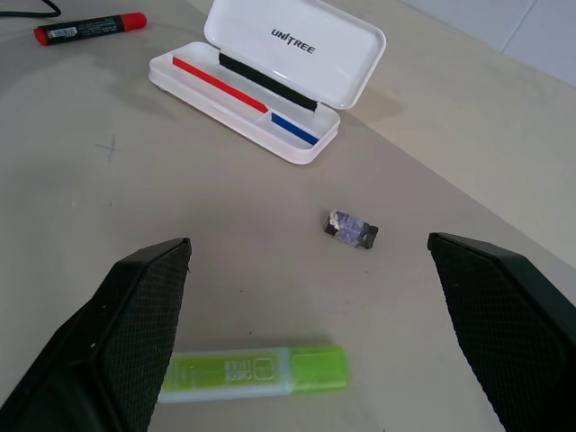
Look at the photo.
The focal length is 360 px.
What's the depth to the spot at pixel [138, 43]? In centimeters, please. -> Depth: 39.8 centimeters.
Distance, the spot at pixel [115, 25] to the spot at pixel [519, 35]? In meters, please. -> Looks like 0.588 meters.
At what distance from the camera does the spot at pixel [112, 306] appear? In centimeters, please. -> Close to 6.3 centimeters.
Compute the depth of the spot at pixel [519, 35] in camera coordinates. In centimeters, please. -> About 55.3 centimeters from the camera.
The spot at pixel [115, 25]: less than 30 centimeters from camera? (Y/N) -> N
